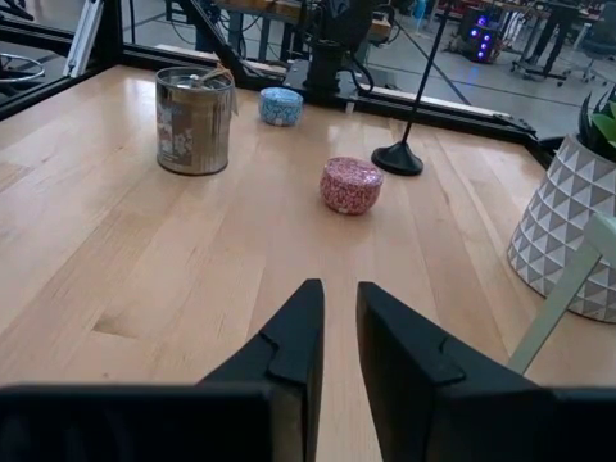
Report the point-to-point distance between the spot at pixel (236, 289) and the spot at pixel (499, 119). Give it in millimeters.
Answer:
About 639 millimetres
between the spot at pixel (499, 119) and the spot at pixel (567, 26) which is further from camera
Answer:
The spot at pixel (567, 26)
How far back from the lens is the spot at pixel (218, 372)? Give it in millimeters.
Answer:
About 63 millimetres
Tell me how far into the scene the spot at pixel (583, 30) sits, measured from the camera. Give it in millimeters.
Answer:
About 4300 millimetres
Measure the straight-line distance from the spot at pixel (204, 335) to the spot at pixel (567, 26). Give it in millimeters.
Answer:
About 5384 millimetres
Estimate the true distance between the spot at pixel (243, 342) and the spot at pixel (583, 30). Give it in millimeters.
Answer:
About 5408 millimetres
